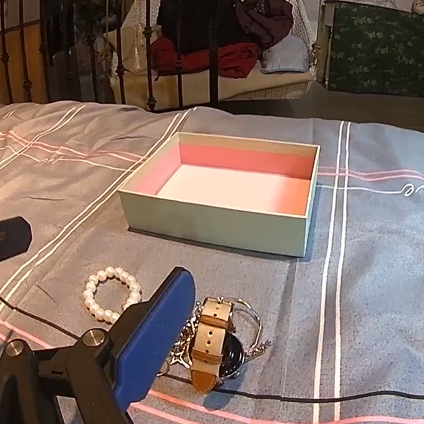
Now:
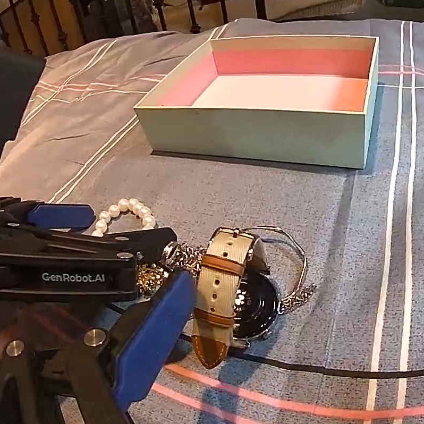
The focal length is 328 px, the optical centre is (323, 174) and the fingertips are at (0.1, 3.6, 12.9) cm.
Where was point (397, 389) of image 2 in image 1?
[333, 409]
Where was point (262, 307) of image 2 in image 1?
[232, 357]
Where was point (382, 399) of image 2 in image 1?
[323, 416]
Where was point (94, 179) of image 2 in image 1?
[77, 244]
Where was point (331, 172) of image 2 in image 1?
[278, 259]
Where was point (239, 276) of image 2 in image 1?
[225, 329]
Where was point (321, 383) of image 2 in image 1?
[279, 407]
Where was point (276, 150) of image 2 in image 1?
[234, 239]
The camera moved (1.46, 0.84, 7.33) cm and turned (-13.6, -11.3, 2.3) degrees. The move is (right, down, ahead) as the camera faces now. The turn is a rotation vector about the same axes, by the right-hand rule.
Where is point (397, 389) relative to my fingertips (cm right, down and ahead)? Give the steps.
Same point in image 1: (333, 409)
Lens distortion: too large to triangulate
Estimated depth: about 12.0 cm
Right of the camera: about 3.3 cm
Down from the camera: about 9.5 cm
From the fingertips = (right, down, depth) - fingertips = (3.3, 9.5, 12.0) - (0.1, 3.6, 12.9) = (3.2, 5.9, -0.9) cm
Would closing now pinch that exact spot? no
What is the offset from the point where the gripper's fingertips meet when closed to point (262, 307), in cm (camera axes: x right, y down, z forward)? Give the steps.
Same point in image 1: (232, 357)
Lens distortion: too large to triangulate
Estimated depth: about 15.7 cm
Right of the camera: about -3.1 cm
Down from the camera: about 6.9 cm
From the fingertips = (right, down, depth) - fingertips = (-3.1, 6.9, 15.7) - (0.1, 3.6, 12.9) = (-3.2, 3.3, 2.8) cm
Would closing now pinch that exact spot? no
